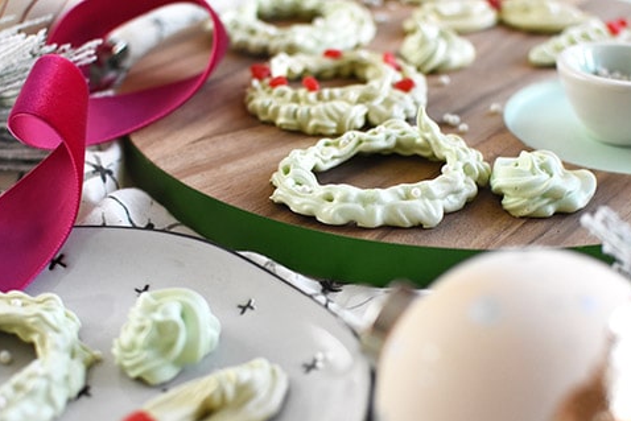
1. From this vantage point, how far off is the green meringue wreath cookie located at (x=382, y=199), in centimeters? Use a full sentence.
Measured from the camera, the green meringue wreath cookie located at (x=382, y=199) is 50.2 centimeters away.
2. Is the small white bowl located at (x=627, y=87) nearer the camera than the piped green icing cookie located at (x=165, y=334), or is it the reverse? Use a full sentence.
Between the small white bowl located at (x=627, y=87) and the piped green icing cookie located at (x=165, y=334), the lens is nearest to the piped green icing cookie.
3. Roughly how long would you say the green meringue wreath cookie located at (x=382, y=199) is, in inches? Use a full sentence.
At full length, the green meringue wreath cookie located at (x=382, y=199) measures close to 3.0 inches.
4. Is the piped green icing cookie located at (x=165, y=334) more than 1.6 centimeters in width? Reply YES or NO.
YES
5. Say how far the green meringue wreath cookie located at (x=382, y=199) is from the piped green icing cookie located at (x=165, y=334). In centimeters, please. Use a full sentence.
The green meringue wreath cookie located at (x=382, y=199) and the piped green icing cookie located at (x=165, y=334) are 9.7 centimeters apart.
